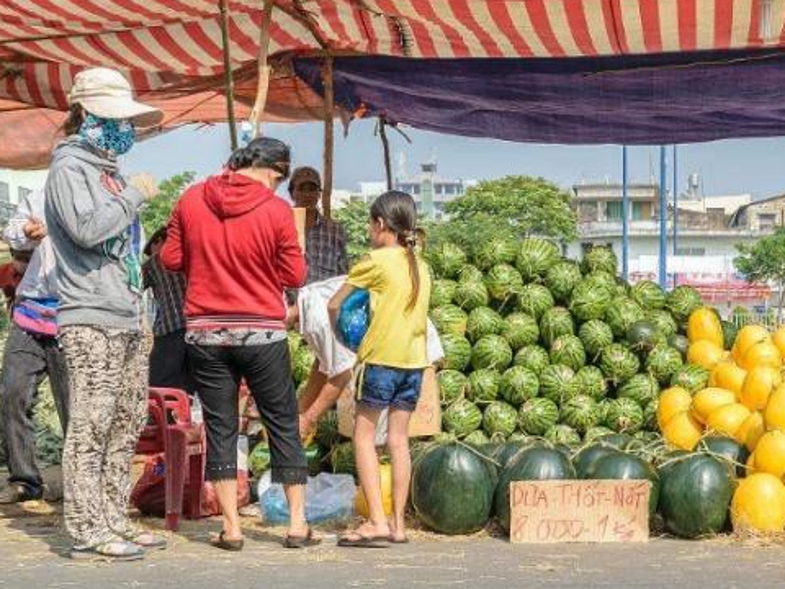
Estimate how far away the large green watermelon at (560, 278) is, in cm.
833.6
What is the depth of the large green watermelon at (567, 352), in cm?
791.8
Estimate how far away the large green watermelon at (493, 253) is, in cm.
851.6
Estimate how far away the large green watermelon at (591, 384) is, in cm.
781.2
